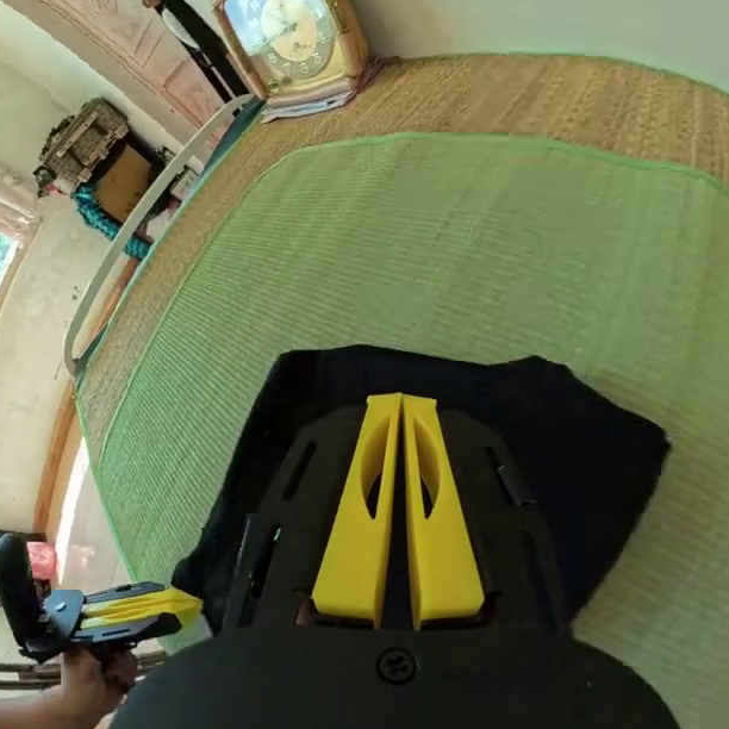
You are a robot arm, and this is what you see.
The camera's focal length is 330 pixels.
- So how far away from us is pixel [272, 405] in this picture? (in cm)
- 26 cm
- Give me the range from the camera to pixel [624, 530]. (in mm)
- 137 mm
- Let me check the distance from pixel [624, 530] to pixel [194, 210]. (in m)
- 0.84 m
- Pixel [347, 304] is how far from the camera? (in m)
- 0.31 m
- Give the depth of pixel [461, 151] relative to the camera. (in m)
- 0.32 m
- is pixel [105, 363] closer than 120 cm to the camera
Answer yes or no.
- Yes
